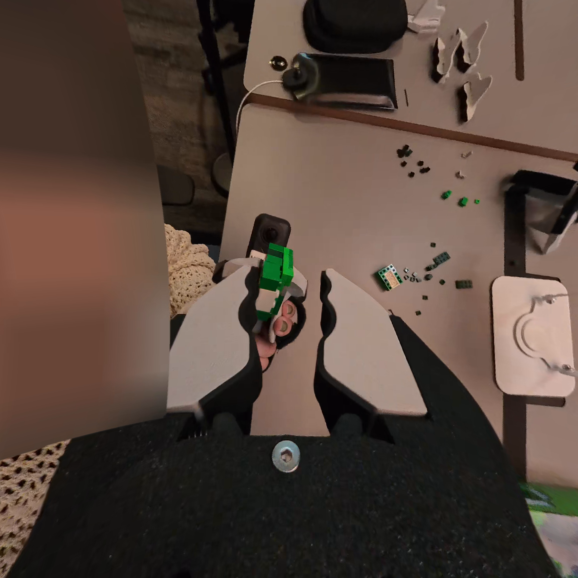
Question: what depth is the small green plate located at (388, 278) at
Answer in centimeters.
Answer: 45.1 cm

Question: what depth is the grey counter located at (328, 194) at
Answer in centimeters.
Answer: 47.7 cm

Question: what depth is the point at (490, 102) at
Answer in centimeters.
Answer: 51.7 cm

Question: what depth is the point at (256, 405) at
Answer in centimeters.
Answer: 41.6 cm

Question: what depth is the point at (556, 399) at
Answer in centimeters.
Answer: 47.1 cm

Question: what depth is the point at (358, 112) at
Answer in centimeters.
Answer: 48.3 cm

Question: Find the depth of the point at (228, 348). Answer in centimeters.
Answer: 7.8 cm

